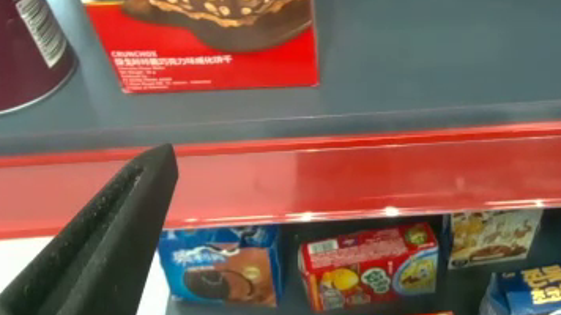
[INFO] farther target (the spot at (503, 38), the spot at (144, 11)): The spot at (503, 38).
[INFO] the spot at (407, 22) range from camera: 10.8 inches.
[INFO] Distance (the spot at (503, 38), the spot at (482, 65)): 1.0 inches.
[INFO] straight-line distance the spot at (150, 48) to the spot at (144, 11): 0.7 inches.
